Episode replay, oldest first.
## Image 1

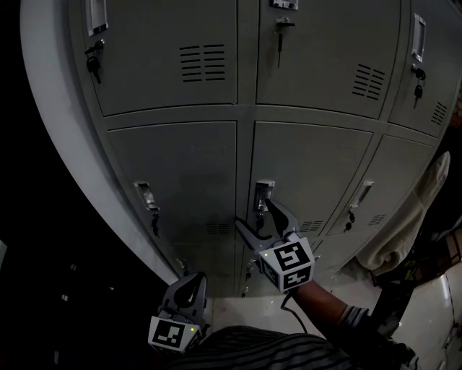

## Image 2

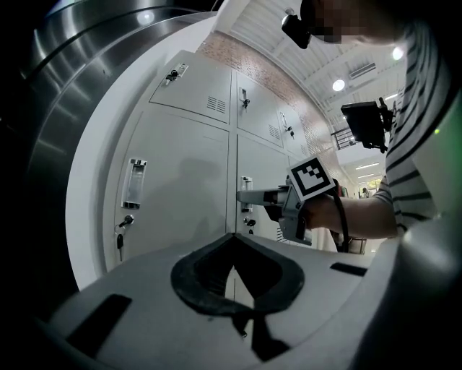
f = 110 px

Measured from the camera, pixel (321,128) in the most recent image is two thousand nine hundred seventy-one millimetres away.
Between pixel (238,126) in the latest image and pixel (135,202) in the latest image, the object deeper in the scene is pixel (238,126) in the latest image.
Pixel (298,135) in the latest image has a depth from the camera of six hundred seven millimetres.
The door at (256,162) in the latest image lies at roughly three hundred sixty-nine millimetres from the camera.
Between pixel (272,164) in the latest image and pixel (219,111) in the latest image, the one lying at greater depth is pixel (272,164) in the latest image.
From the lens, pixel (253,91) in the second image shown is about four hundred sixty-one millimetres away.
